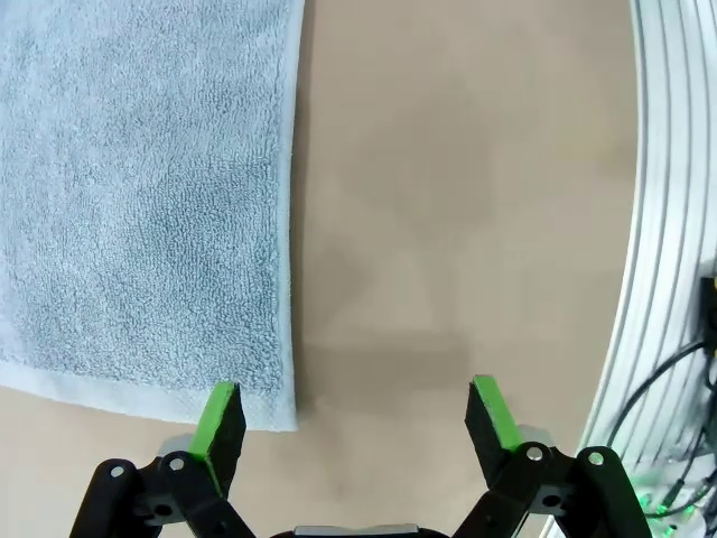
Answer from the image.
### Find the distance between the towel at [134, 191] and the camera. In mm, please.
154 millimetres

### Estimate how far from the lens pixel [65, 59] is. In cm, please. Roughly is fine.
14 centimetres

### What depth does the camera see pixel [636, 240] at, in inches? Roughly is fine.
11 inches

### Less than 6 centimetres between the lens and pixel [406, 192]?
nope

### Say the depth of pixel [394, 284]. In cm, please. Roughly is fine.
16 centimetres

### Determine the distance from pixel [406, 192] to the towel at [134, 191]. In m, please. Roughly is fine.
0.11 metres

